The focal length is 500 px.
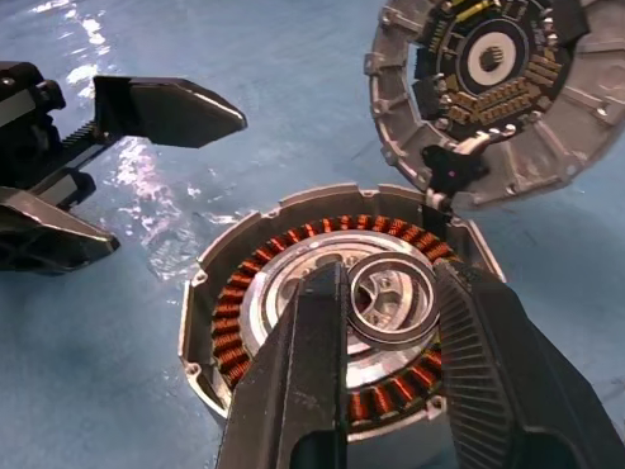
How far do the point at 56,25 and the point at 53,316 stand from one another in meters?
0.389

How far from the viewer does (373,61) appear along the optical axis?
171mm

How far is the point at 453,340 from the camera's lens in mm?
84

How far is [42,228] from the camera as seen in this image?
0.495 feet

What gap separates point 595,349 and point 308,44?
0.986 ft

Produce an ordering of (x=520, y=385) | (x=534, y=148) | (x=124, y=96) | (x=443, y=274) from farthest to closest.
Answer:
(x=124, y=96)
(x=534, y=148)
(x=443, y=274)
(x=520, y=385)

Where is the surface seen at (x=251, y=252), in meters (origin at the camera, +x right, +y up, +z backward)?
(-0.020, -0.006, -0.169)

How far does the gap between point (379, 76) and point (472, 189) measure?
52mm

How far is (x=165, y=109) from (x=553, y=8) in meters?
0.154

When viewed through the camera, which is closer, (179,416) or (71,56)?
(179,416)

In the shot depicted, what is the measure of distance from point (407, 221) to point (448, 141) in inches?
1.20

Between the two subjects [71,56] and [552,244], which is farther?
[71,56]

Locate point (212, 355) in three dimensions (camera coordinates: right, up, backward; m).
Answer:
(-0.028, -0.034, -0.143)

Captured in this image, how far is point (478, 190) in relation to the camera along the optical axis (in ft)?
0.496

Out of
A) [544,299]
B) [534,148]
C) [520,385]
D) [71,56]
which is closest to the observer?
[520,385]

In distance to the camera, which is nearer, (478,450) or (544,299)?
(478,450)

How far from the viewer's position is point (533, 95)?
0.142 meters

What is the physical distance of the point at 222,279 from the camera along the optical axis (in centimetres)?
16.3

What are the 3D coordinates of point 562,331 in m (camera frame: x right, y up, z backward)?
(0.083, -0.032, -0.163)

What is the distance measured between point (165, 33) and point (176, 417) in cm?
36.5

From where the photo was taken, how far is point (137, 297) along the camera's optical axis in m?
0.215

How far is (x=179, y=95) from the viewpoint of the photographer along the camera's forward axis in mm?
209

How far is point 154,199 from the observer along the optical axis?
0.260m
